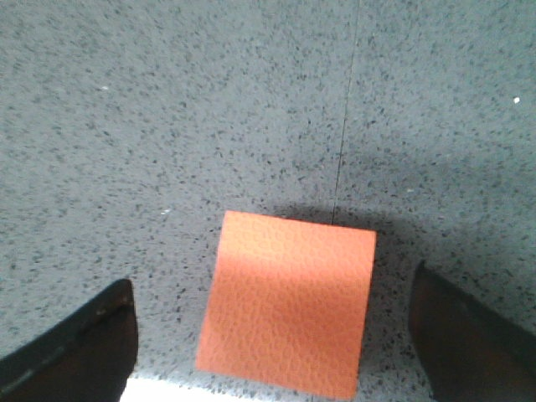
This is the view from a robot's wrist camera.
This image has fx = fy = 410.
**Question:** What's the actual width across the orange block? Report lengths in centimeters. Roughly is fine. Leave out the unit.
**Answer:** 6

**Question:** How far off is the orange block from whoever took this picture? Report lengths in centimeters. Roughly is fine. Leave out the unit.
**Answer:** 15

